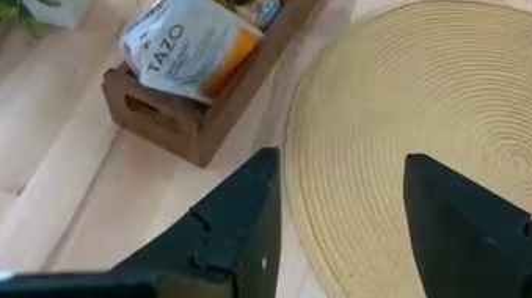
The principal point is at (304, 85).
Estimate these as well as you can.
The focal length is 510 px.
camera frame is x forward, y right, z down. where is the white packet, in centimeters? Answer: (32.6, -7.3, -2.8)
